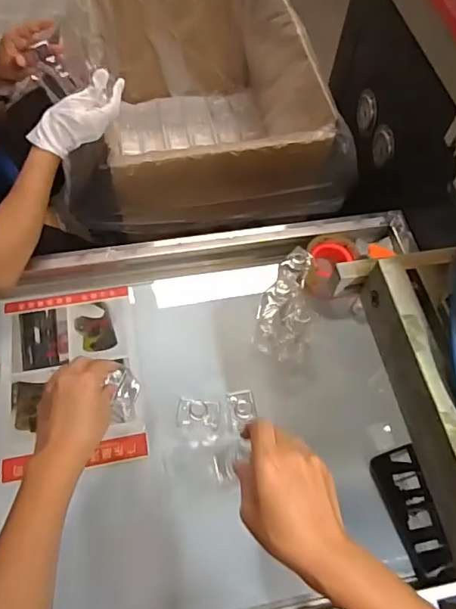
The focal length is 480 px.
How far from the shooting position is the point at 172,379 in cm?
73.4

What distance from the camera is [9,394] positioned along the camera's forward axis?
2.429 ft

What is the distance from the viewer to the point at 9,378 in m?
0.740

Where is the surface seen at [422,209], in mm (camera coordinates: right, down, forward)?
(373, -183, 920)

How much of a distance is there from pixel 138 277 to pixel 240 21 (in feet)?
2.500

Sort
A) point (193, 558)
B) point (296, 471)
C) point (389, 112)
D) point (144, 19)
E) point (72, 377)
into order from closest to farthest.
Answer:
point (296, 471) < point (72, 377) < point (193, 558) < point (389, 112) < point (144, 19)

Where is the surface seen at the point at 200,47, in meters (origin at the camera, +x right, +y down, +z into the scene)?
(-0.070, -0.660, 1.223)

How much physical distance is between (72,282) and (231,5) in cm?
83.7

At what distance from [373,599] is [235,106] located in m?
1.256

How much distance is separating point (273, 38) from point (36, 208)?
67.1 centimetres

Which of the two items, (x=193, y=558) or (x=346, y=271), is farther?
(x=193, y=558)

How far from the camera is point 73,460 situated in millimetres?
468

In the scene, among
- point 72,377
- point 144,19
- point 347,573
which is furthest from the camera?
point 144,19

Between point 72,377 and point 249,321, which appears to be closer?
point 72,377

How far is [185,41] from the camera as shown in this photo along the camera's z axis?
1.177 m

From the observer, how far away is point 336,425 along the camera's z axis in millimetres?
729

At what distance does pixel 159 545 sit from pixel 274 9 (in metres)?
1.044

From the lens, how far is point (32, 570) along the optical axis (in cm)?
41.1

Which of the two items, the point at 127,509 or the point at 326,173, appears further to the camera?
the point at 326,173

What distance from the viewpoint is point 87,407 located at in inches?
19.35

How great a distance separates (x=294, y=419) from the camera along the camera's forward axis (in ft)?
2.430

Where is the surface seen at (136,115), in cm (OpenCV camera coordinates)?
(-25.7, -53.1, 134.1)

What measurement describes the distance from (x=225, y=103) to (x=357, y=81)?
481 millimetres
